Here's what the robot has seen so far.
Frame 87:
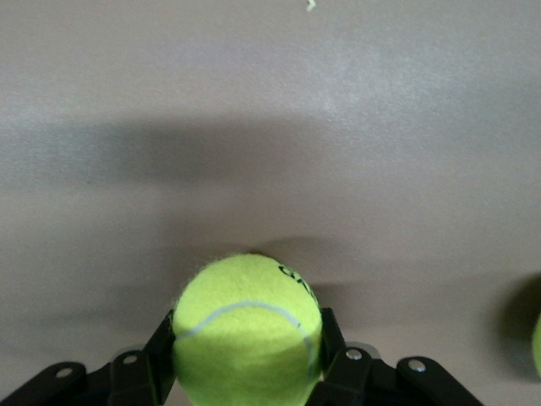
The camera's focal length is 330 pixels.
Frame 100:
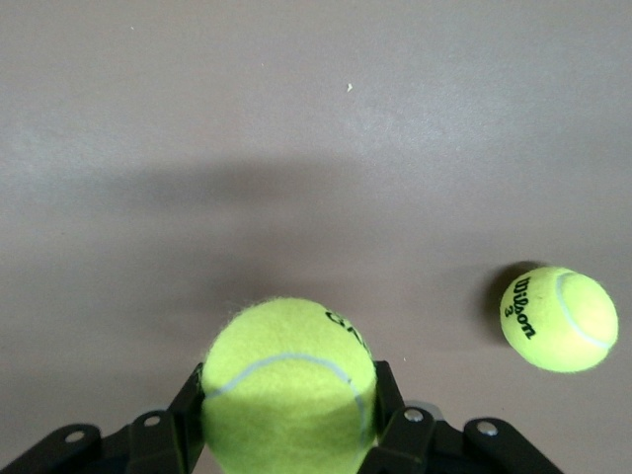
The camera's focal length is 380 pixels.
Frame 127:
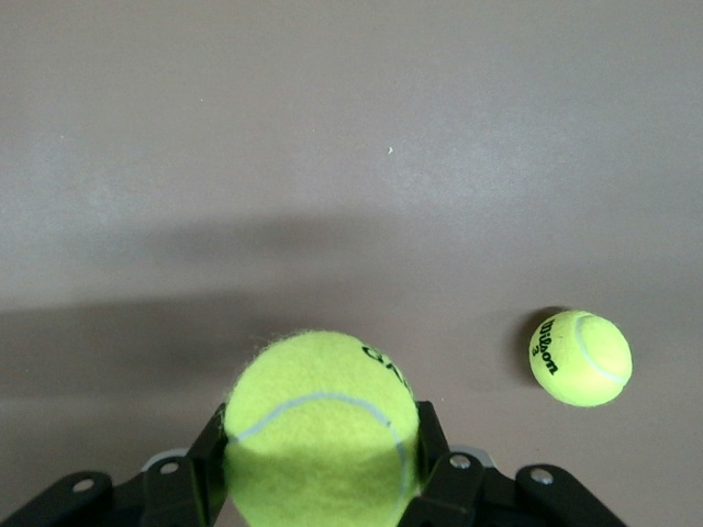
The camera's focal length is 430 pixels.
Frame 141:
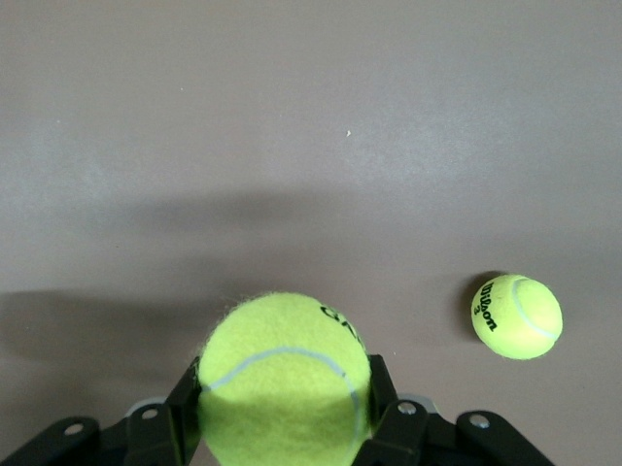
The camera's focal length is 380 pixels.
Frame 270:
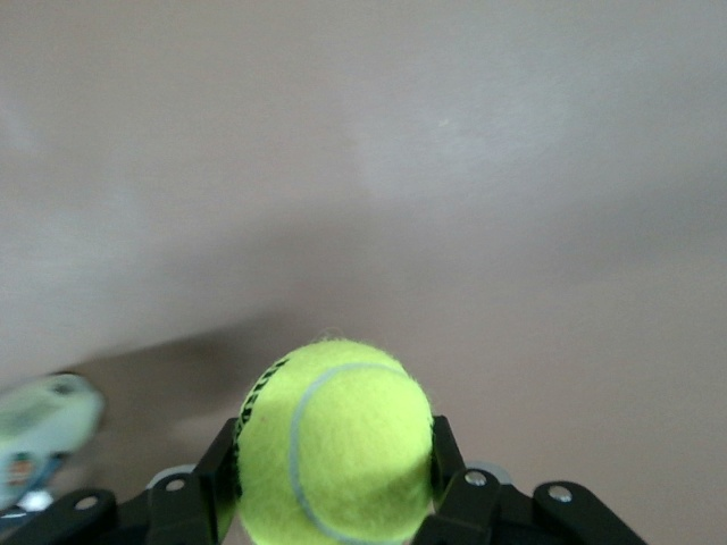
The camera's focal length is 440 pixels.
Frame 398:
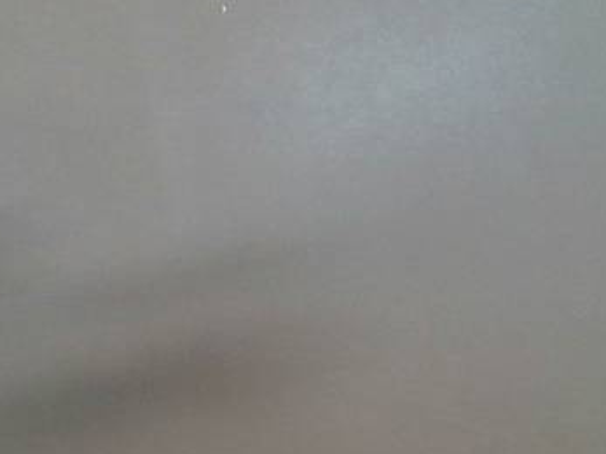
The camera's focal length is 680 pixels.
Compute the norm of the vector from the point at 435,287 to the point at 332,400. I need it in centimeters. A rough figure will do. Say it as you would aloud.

Fourteen centimetres

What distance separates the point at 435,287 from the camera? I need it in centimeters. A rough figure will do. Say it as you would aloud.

Sixty centimetres

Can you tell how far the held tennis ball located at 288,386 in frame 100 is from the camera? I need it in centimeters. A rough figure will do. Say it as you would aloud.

Eleven centimetres

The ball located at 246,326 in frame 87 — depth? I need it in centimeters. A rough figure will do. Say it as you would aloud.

Eleven centimetres

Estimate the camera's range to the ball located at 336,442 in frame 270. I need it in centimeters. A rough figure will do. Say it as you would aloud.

Twelve centimetres

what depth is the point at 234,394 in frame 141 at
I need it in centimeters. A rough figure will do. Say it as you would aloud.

Twelve centimetres

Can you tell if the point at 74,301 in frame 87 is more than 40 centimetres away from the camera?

No

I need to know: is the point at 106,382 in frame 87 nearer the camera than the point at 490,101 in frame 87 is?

Yes

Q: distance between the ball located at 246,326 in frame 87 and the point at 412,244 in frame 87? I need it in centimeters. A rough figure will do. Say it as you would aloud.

Nine centimetres

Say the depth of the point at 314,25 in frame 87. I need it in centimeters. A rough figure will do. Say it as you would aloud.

Fourteen centimetres

